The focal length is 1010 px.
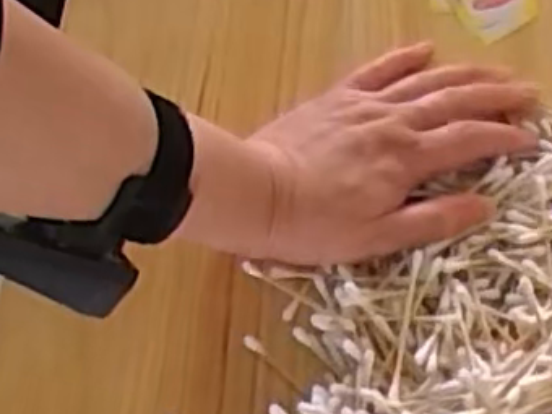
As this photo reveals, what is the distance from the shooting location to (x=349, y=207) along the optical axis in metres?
0.476

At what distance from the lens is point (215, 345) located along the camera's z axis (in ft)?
1.662

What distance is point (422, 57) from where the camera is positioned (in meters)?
0.537

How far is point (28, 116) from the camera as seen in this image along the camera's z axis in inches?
15.02

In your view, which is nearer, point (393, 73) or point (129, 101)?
point (129, 101)

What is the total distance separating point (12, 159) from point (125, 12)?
0.831 feet

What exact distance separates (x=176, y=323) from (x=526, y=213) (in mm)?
181

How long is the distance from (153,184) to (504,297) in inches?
7.04

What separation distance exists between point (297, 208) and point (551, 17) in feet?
0.622

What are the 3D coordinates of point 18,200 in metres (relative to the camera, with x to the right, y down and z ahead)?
(-0.098, -0.003, 0.407)

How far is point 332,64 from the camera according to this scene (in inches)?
22.65

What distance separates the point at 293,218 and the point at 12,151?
144 millimetres

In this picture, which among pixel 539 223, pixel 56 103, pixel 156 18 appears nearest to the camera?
pixel 56 103

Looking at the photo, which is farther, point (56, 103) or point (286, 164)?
point (286, 164)

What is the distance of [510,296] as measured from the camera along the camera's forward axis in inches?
18.98

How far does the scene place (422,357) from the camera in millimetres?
465

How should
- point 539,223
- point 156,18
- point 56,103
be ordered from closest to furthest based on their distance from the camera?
1. point 56,103
2. point 539,223
3. point 156,18

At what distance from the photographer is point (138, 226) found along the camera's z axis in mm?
437

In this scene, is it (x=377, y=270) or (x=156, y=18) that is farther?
(x=156, y=18)

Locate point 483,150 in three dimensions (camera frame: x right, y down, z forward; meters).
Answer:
(0.103, -0.028, 0.497)

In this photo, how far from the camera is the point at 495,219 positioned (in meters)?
0.495

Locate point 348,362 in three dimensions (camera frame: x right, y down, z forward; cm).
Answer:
(3.5, 7.3, 48.5)
